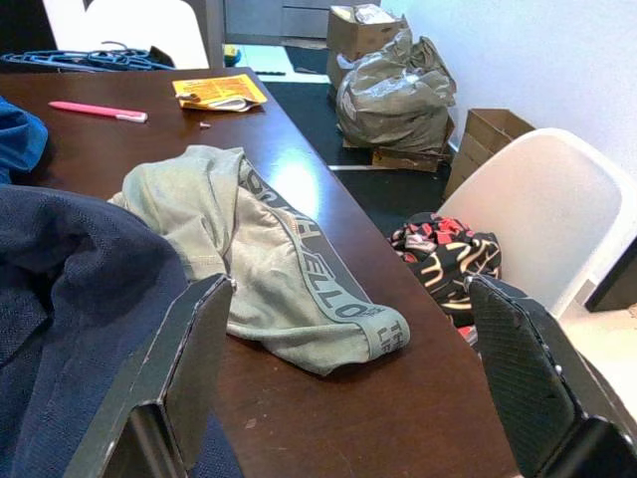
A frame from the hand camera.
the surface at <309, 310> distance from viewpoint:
10.5 inches.
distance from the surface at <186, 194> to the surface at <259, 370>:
5.7 inches.
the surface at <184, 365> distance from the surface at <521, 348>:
2.6 inches.
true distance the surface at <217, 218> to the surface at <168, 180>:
2.3 inches.
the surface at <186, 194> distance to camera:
12.2 inches.
